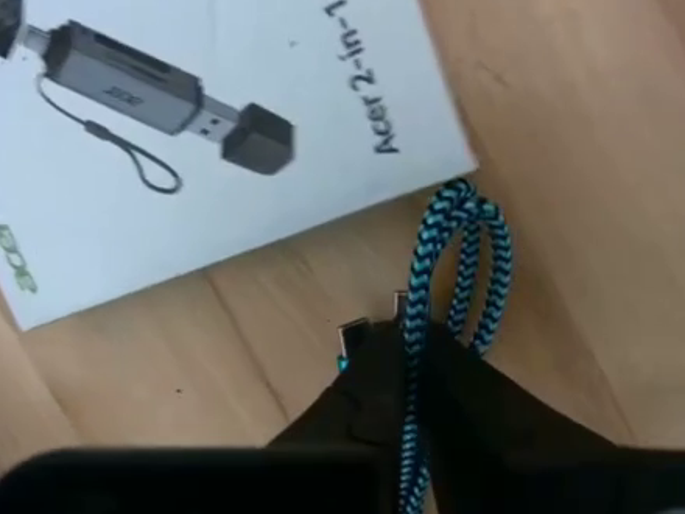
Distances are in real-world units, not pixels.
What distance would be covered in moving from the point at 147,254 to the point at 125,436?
2.36 inches

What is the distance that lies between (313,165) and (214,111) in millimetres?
20

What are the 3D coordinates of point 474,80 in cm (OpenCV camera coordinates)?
(2.3, -3.1, 8.8)

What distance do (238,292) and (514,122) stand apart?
0.066m

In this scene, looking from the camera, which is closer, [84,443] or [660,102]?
[660,102]

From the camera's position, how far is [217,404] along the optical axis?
0.120 m

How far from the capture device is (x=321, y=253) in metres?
0.104

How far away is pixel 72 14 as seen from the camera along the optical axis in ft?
0.296

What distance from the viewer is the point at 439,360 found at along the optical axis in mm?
84

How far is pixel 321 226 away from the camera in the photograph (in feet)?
0.337

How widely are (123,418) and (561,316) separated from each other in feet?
0.352

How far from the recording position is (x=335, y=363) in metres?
0.109

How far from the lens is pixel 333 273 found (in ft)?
0.342

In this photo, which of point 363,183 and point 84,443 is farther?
point 84,443

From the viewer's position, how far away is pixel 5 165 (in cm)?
10.2

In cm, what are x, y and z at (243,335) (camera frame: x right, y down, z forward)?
(-2.2, 1.8, 11.4)

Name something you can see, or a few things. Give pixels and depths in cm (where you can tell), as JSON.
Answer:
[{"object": "white Acer box", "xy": [192, 125], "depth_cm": 8.9}, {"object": "teal-and-black braided cable", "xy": [464, 274]}]
